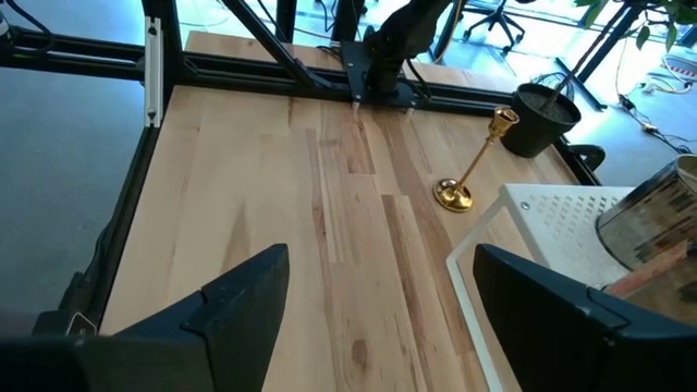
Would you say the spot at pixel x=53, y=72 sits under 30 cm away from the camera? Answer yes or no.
No.
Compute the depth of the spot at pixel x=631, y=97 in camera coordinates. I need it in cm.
307.8 cm.
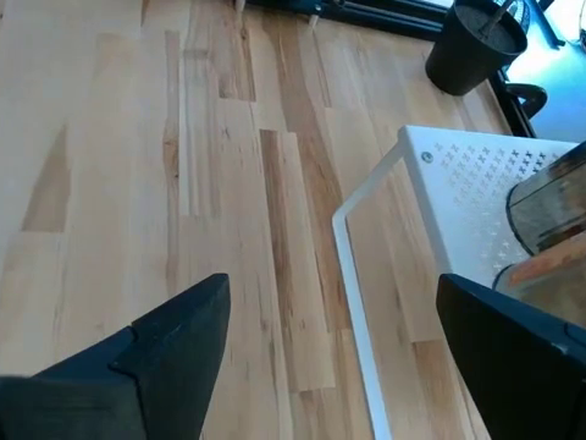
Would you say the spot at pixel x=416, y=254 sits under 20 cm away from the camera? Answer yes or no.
No.
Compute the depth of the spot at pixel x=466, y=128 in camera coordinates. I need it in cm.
57.2 cm.
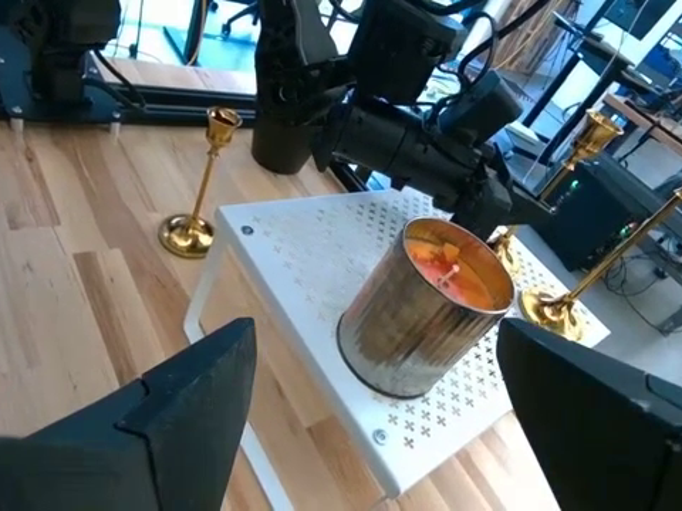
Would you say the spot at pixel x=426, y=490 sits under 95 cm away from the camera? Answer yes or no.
Yes.
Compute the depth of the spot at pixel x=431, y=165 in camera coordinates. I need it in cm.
37.9 cm.
